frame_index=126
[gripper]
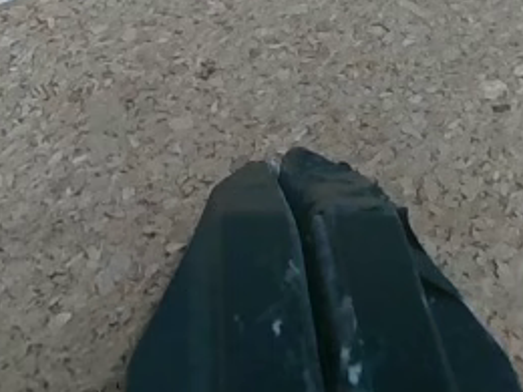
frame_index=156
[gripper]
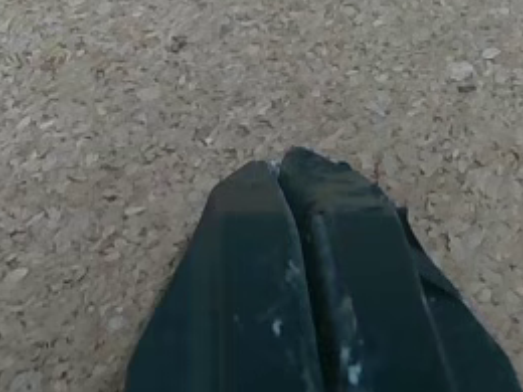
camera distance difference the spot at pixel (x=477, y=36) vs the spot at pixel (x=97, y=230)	2.6 centimeters
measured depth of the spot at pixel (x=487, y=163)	11.3 centimeters
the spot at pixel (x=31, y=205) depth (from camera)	10.2 centimeters
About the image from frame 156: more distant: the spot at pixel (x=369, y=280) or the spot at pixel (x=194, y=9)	the spot at pixel (x=194, y=9)
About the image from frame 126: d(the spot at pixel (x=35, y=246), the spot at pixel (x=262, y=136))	3.5 centimeters
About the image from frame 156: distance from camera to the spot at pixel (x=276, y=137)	11.2 centimeters
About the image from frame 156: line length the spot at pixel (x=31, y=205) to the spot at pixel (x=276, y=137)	3.5 centimeters
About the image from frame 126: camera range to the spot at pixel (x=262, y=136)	11.2 centimeters
